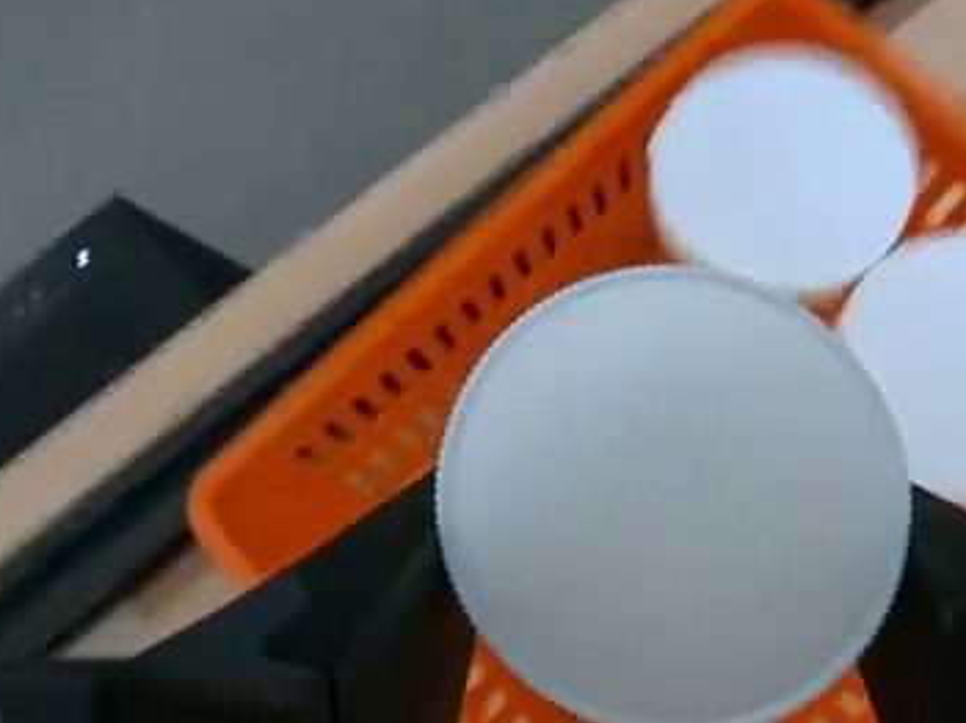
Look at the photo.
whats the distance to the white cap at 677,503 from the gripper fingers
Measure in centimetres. around 3.0 centimetres
